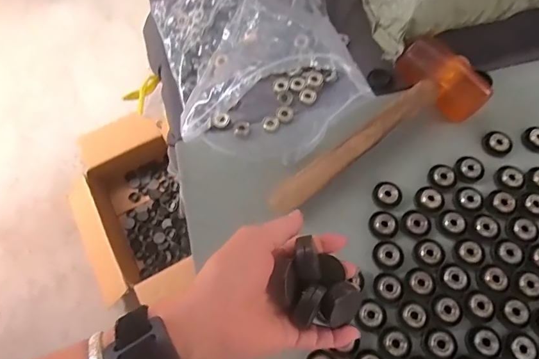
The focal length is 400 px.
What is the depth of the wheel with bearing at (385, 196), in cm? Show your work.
Edges: (372, 195), (402, 195)
Actual size ≈ 3.4 cm
Apparent size = 402 − 372 = 30 px
Distance from the camera = focal length × actual size / apparent size = 400 × 3.4 / 30 = 45.3 cm
